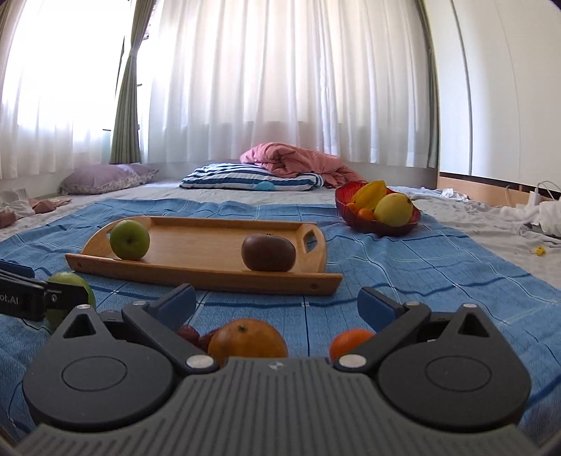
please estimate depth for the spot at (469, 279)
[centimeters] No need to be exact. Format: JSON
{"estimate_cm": 29}

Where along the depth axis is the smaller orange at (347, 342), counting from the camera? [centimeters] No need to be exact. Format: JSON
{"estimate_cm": 16}

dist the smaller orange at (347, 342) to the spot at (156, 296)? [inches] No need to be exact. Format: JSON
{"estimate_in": 8}

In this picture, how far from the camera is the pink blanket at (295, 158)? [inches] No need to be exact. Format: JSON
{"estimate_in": 48}

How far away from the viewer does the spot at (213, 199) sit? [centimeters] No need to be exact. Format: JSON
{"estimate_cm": 96}

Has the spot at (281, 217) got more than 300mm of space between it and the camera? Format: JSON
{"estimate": true}

